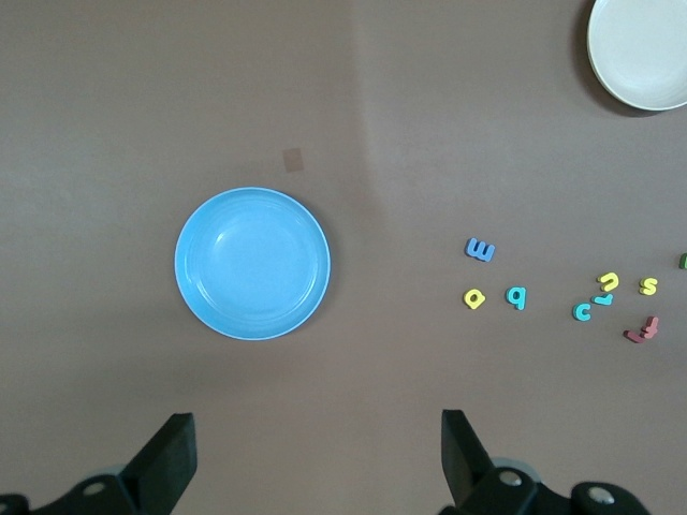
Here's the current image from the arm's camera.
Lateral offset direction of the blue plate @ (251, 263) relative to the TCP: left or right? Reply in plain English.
The blue plate @ (251, 263) is positioned to the gripper's left.
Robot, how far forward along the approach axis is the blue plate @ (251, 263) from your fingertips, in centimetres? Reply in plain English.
The blue plate @ (251, 263) lies ahead of the gripper tips, along the gripper axis, by 39.4 centimetres.
